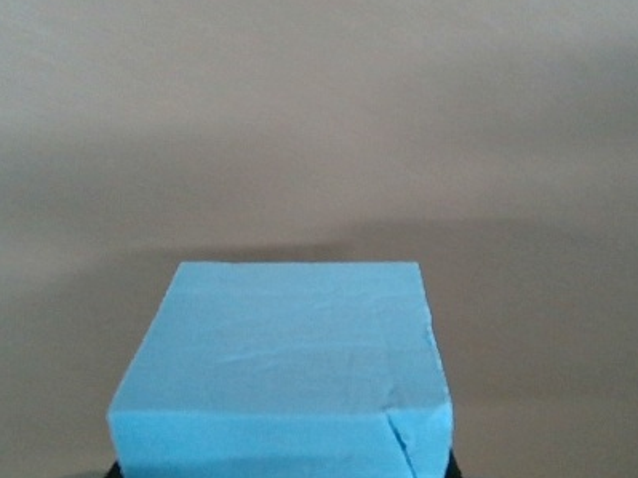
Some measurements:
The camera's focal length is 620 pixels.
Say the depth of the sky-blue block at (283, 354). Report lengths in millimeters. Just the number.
132
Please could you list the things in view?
A blue block, small dark parts beside it, and a plain greyish-brown surface.
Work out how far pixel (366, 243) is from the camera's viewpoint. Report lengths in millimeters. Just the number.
207
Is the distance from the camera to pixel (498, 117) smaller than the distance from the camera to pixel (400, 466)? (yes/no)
no
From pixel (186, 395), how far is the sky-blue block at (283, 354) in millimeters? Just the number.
22
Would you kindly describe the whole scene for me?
A light blue, box-shaped block with creases on its surface sits at the bottom of the view, with small dark parts just visible beside its lower edges. Behind it is a plain, blurry greyish-brown surface with soft shadows across it.
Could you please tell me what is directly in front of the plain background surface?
A light blue block is in front of the plain greyish-brown surface.
